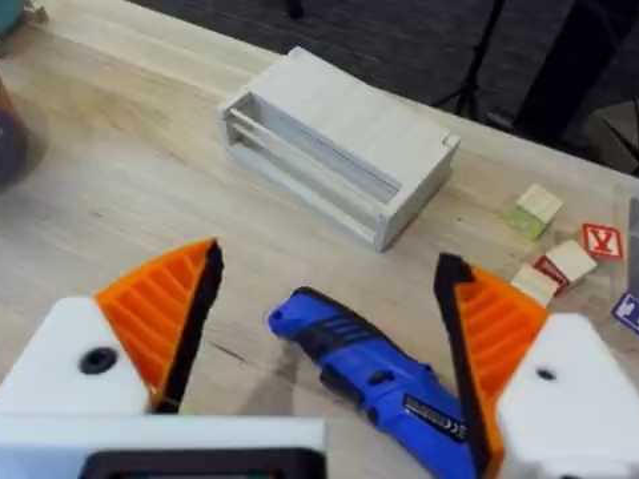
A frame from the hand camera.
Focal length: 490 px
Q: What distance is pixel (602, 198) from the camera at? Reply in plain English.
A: Along the camera's viewing axis, pixel (602, 198) is 45.1 cm out.
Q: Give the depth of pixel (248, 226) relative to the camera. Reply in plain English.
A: From where the picture was taken, pixel (248, 226) is about 42.4 cm away.
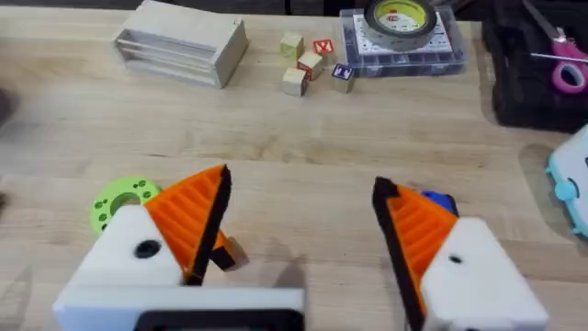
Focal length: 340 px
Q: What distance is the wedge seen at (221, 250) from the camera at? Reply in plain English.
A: Along the camera's viewing axis, the wedge seen at (221, 250) is 36.0 cm out.
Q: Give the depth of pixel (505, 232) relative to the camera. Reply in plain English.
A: From where the picture was taken, pixel (505, 232) is about 41.9 cm away.
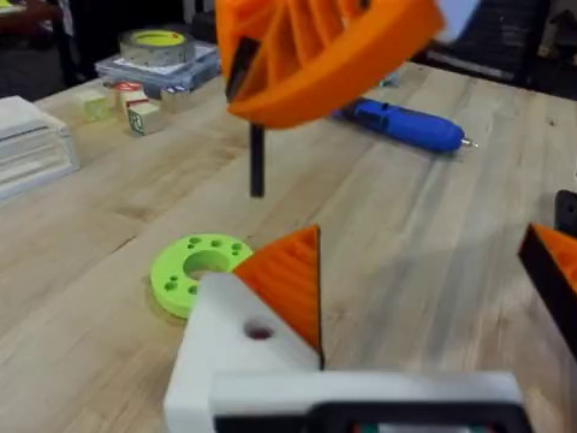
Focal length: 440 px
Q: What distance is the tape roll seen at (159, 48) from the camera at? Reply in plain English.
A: Along the camera's viewing axis, the tape roll seen at (159, 48) is 67.5 cm out.
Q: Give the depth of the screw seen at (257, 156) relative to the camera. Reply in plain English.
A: From where the picture was taken, the screw seen at (257, 156) is about 14.3 cm away.
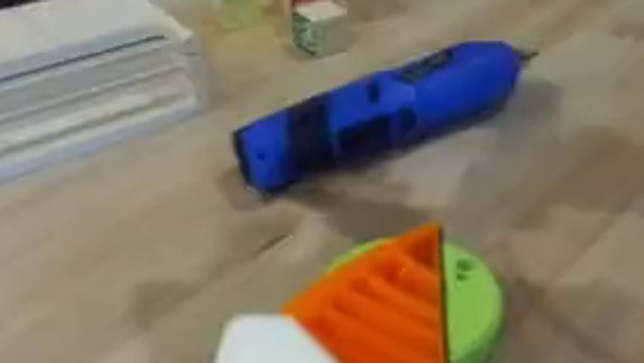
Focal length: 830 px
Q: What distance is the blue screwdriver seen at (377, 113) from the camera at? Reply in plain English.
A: Along the camera's viewing axis, the blue screwdriver seen at (377, 113) is 50.0 cm out.
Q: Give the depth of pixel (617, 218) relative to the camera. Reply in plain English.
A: From where the picture was taken, pixel (617, 218) is about 45.6 cm away.
